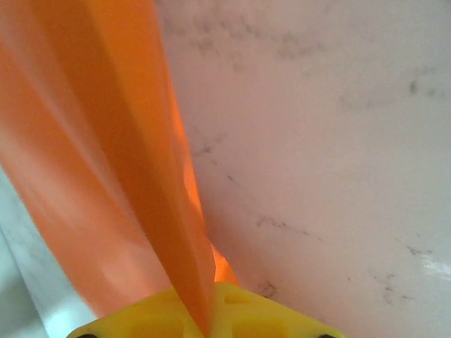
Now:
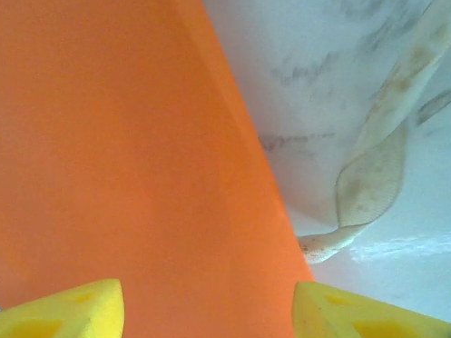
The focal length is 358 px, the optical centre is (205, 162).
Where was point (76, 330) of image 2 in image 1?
on the gripper
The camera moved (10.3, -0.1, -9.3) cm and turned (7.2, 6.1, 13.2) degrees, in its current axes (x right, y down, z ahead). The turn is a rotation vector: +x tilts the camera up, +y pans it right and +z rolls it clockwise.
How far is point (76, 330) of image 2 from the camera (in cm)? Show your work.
Match in image 1: it moves with the camera, so can't triangulate
Estimated depth: about 6.6 cm
